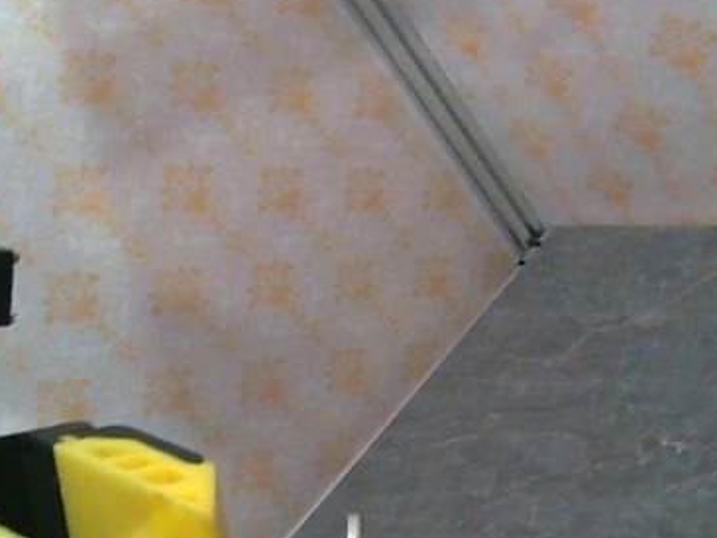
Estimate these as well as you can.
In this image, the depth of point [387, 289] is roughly 82.6 cm.
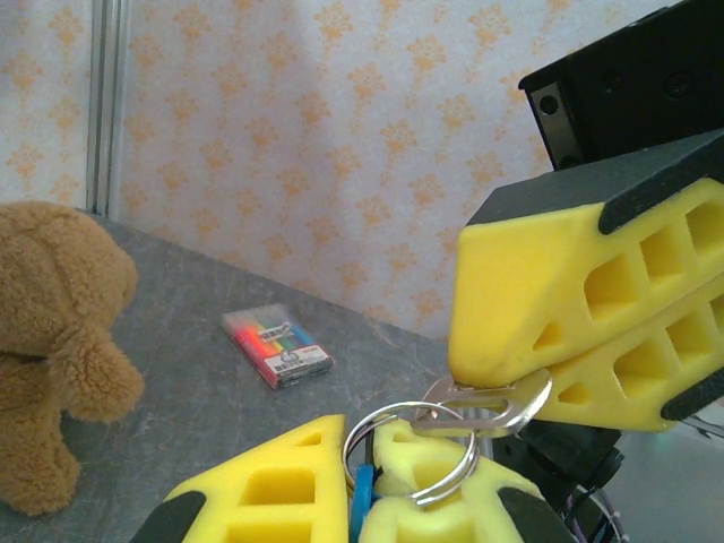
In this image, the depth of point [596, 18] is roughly 58.4 cm.
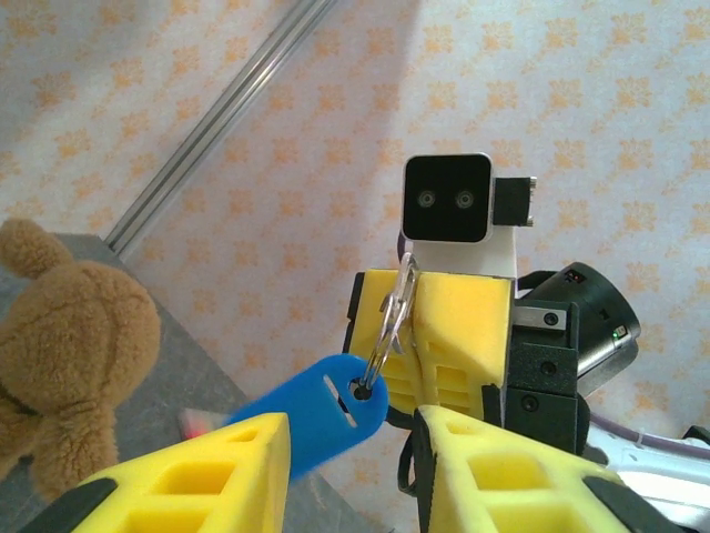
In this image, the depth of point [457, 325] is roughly 12.3 cm.
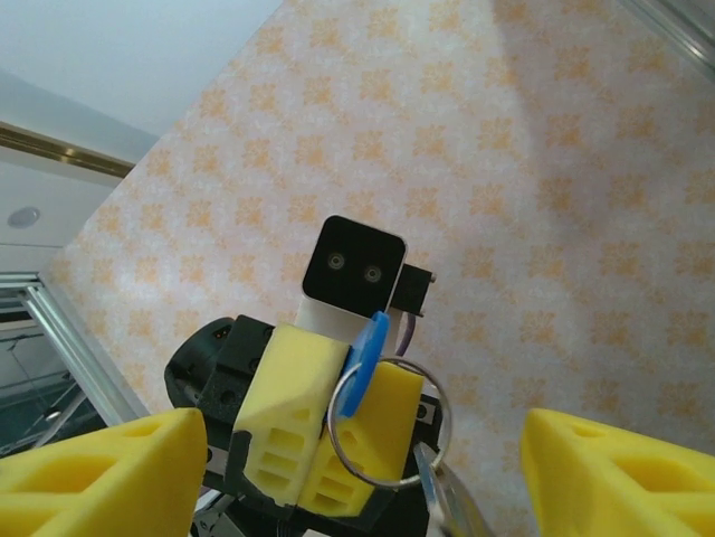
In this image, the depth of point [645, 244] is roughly 58.9 cm.
